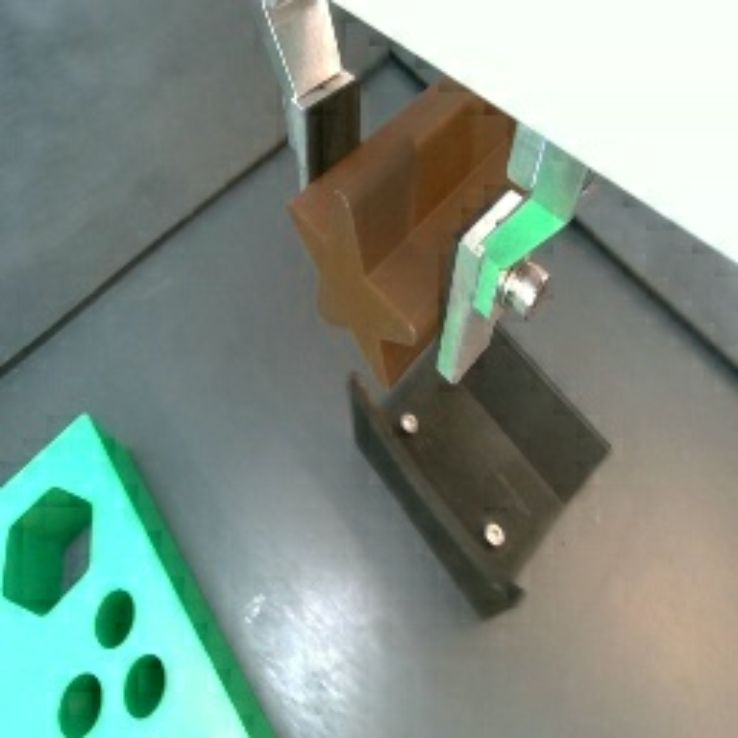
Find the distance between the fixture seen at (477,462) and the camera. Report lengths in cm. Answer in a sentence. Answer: The photo places the fixture seen at (477,462) at a depth of 30 centimeters.
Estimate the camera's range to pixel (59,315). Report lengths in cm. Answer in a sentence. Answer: From where the picture was taken, pixel (59,315) is about 35 centimeters away.
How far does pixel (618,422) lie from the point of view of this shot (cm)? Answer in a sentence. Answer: The distance between the lens and pixel (618,422) is 31 centimeters.
